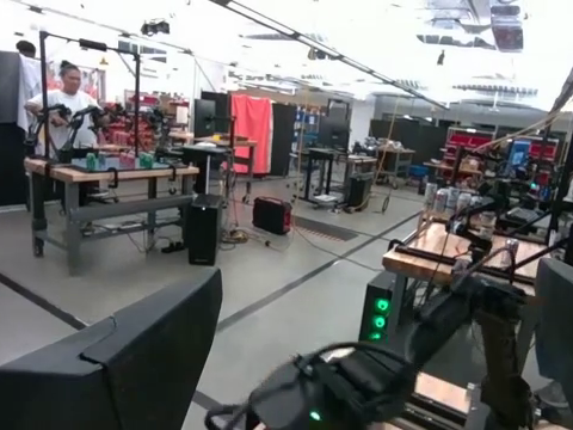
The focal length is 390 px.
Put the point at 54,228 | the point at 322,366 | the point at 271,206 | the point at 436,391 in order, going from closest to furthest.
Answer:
the point at 322,366 → the point at 436,391 → the point at 54,228 → the point at 271,206

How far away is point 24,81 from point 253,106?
2.775m

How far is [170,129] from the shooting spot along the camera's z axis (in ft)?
15.400

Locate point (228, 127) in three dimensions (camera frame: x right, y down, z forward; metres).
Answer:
(-0.748, -1.151, 5.172)

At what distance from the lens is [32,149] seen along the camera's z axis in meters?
3.955

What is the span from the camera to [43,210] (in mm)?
3714

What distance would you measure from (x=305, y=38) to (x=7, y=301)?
4.603 meters

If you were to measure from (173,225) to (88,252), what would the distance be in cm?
85.2

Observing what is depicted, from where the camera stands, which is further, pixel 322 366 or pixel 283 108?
pixel 283 108

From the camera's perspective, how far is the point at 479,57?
16.583 ft

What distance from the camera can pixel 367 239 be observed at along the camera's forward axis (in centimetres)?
492.0

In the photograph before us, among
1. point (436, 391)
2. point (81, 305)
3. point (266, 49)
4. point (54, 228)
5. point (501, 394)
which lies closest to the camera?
point (501, 394)

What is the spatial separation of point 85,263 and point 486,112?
206.46 inches

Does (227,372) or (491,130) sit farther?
(491,130)

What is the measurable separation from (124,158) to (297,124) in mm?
3105

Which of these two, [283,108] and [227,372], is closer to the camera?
[227,372]

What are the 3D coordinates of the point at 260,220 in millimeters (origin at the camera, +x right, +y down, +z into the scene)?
(-318, 70, 5023)

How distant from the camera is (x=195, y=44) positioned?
588.6 cm

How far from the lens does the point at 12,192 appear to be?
464.4 cm

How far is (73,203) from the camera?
329.1 cm

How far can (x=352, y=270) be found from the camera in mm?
3907

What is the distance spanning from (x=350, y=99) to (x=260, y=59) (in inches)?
58.42

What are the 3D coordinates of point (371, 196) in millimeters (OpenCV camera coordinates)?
(1412, -304, 6278)
